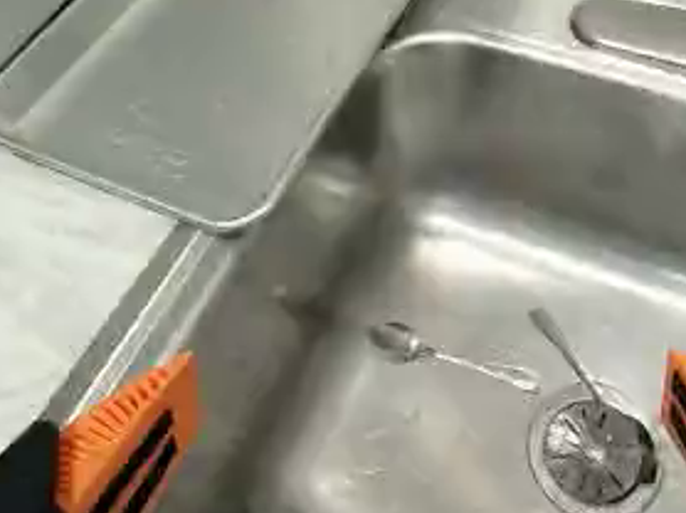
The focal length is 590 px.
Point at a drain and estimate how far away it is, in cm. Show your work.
Pixel: (593, 455)
Endpoints: (551, 499), (633, 417)
Apparent size = √((633 − 551)² + (499 − 417)²) = 116 px
True size ≈ 10.0 cm
Distance = focal length × true size / apparent size = 590 × 10.0 / 116 = 50.9 cm
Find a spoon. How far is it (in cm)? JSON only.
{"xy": [396, 341], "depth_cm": 54.4}
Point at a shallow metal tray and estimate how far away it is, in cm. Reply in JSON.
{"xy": [188, 82], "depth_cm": 42.9}
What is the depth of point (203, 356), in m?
0.365
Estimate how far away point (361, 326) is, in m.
0.544
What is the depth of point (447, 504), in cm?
48.8
